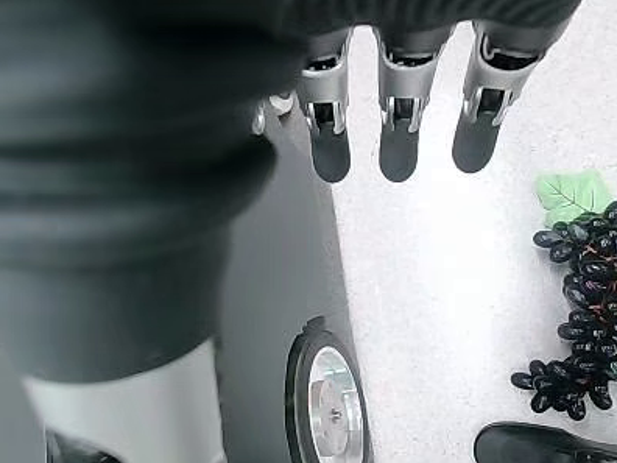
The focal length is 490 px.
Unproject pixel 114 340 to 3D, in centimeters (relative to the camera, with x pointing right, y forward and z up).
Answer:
(-2.5, 6.3, -1.4)

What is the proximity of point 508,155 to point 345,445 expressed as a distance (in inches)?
16.00

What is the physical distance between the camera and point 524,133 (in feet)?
2.044

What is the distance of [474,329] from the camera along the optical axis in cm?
57.5

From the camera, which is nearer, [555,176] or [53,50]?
[53,50]

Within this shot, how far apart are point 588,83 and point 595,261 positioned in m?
0.251

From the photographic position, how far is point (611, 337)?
1.496ft

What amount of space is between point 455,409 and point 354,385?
0.410ft

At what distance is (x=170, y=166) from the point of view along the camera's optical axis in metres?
0.057

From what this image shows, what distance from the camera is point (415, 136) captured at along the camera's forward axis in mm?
183

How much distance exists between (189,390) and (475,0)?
7.6 centimetres

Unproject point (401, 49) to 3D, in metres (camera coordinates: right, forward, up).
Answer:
(0.025, 0.137, 0.048)

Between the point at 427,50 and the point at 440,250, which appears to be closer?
the point at 427,50

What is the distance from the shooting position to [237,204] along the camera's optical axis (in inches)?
2.56

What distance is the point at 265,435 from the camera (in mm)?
345

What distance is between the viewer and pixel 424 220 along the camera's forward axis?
65.5cm

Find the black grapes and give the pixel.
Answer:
[599, 306]

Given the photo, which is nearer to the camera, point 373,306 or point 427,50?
point 427,50
